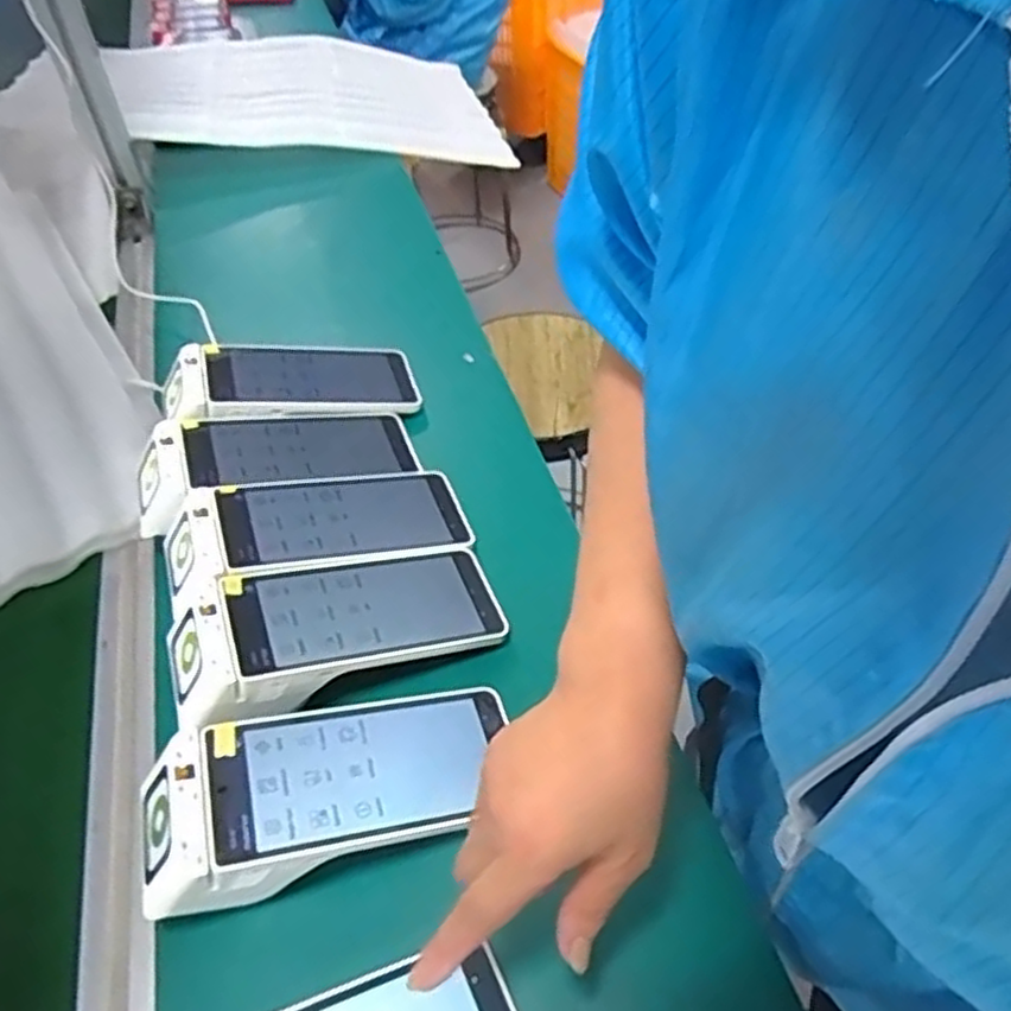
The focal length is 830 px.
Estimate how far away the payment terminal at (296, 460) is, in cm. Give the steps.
Opposite edges: (138, 486), (399, 418)
Real span ≈ 20.3 cm
Apparent span = √((399 - 138)² + (486 - 418)²) = 270 px
Depth = focal length × real span / apparent span = 830 × 20.3 / 270 = 62.4 cm
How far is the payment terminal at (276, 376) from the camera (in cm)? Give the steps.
Opposite edges: (164, 384), (417, 384)
Real span ≈ 21.0 cm
Apparent span = 417 - 164 = 253 px
Depth = focal length × real span / apparent span = 830 × 21.0 / 253 = 68.9 cm
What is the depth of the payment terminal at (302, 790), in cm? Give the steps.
Opposite edges: (140, 828), (479, 774)
Real span ≈ 18.9 cm
Apparent span = √((479 - 140)² + (828 - 774)²) = 343 px
Depth = focal length × real span / apparent span = 830 × 18.9 / 343 = 45.7 cm
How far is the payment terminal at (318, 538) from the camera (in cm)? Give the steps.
Opposite edges: (163, 551), (456, 496)
Real span ≈ 21.0 cm
Apparent span = √((456 - 163)² + (551 - 496)²) = 298 px
Depth = focal length × real span / apparent span = 830 × 21.0 / 298 = 58.5 cm
